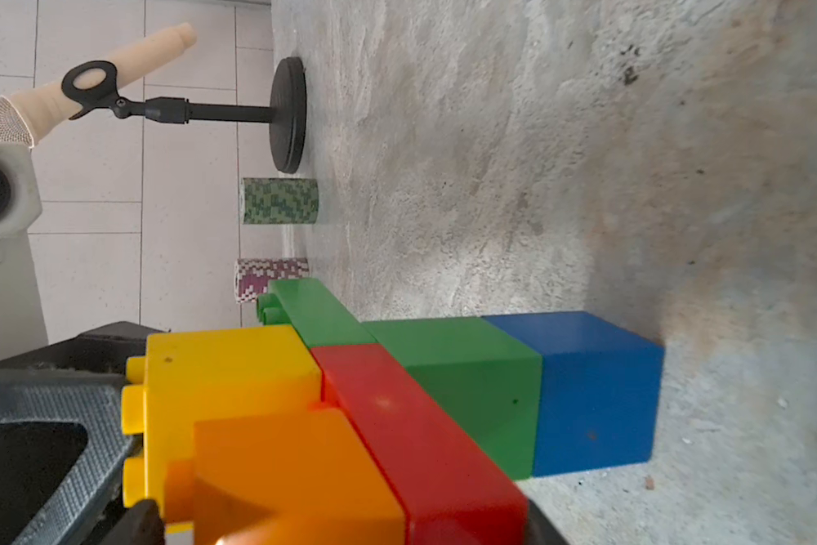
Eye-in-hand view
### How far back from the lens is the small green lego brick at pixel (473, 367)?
5.7 inches.

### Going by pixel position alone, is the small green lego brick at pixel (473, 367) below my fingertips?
No.

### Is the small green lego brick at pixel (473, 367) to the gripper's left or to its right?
Right.

